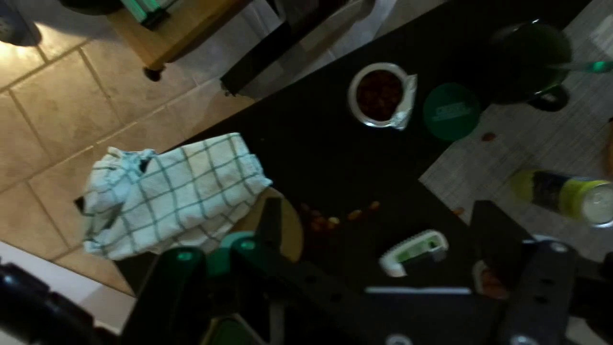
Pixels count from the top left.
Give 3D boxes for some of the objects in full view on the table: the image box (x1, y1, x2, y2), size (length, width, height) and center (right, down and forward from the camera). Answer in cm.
1. white and green utility knife: [379, 230, 449, 277]; [10.3, 4.2, 4.0]; [16.4, 12.2, 54.5] cm

